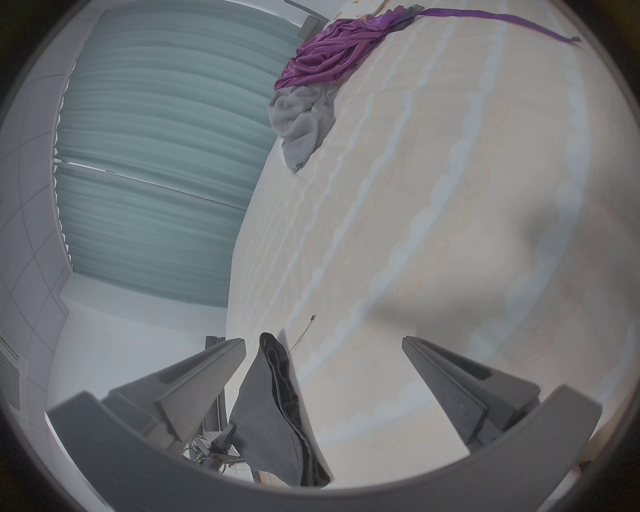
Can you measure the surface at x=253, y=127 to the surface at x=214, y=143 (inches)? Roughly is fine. Around 14 in, point to point.
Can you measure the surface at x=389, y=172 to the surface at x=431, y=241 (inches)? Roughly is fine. Around 3 in, point to point.
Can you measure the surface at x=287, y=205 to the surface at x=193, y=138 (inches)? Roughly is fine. Around 57 in, point to point.
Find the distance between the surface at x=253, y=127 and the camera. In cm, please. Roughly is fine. Estimated at 116 cm.
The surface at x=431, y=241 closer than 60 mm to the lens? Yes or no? No
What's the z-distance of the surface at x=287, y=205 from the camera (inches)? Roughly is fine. About 14 in.
